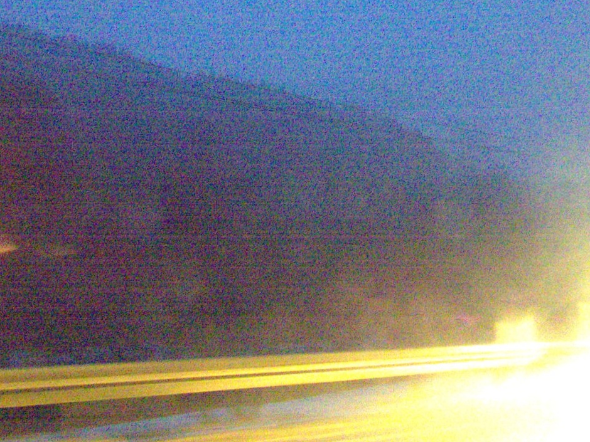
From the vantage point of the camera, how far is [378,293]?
181 ft

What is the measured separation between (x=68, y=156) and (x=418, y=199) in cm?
3355

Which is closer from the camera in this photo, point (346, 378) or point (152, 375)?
point (152, 375)

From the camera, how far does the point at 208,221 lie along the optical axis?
39.0 meters

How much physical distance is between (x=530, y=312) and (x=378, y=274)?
699 inches

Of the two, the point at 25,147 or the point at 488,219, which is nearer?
the point at 25,147

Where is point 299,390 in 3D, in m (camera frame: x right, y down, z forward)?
(0.04, 1.71, 6.39)

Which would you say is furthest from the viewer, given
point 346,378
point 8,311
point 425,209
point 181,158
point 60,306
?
point 425,209

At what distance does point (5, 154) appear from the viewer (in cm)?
2617

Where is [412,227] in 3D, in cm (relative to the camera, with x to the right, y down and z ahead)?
(1122, 65, 5973)

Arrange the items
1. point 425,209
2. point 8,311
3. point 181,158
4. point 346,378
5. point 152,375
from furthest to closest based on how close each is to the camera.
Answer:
1. point 425,209
2. point 181,158
3. point 8,311
4. point 346,378
5. point 152,375

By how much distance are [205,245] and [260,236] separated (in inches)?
489

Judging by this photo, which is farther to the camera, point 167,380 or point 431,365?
point 431,365

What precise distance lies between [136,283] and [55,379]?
3068 centimetres

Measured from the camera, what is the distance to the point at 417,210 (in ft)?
198

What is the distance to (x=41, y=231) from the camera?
108ft

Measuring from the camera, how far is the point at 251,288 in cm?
4661

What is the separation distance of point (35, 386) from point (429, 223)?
2188 inches

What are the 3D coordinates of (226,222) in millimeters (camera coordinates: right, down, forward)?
(-4154, 102, 37570)

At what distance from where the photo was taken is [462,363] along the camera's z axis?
7.60 metres

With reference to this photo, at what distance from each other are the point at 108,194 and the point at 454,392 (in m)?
33.5

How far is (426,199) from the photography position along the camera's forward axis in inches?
2354

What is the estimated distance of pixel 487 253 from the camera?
59.0 meters
